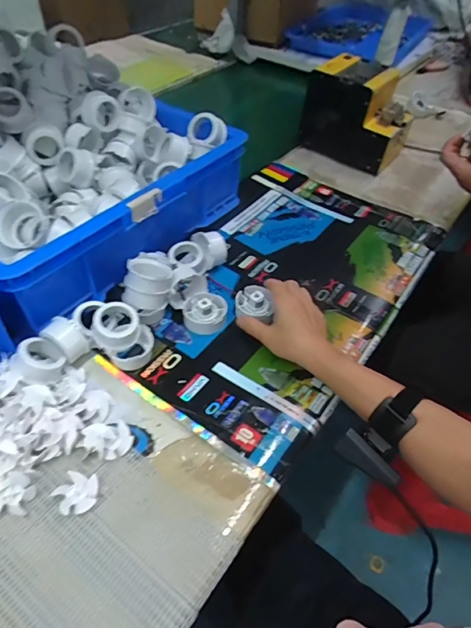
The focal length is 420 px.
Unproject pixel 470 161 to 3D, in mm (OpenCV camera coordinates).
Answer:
(343, -222, 620)

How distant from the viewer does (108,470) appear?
1.345 feet

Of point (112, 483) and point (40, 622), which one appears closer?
point (40, 622)

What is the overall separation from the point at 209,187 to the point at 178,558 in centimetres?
48.6

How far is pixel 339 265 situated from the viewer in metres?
0.627

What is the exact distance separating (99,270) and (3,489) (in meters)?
0.292

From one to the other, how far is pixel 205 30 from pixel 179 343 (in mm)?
1093

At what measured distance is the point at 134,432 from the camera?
438mm

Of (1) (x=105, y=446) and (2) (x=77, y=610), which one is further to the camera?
(1) (x=105, y=446)

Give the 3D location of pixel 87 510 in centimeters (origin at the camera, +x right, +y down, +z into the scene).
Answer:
(-13.4, 17.8, 37.7)

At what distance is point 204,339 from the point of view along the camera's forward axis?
21.02 inches

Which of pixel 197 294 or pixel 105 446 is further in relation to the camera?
pixel 197 294

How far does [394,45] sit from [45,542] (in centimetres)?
112.7

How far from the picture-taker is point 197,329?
0.533 m

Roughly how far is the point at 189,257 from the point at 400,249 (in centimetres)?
32.6

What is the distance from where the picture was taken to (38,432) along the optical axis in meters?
0.402

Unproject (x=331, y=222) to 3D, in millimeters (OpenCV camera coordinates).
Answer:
(160, -153, 707)

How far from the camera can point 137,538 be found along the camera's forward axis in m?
0.370

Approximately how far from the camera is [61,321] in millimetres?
462

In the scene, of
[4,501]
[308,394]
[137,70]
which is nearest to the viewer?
[4,501]

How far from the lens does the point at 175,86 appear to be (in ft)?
3.430

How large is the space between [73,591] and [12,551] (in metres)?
0.066

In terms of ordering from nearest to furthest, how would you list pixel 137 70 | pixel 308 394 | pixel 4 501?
pixel 4 501, pixel 308 394, pixel 137 70
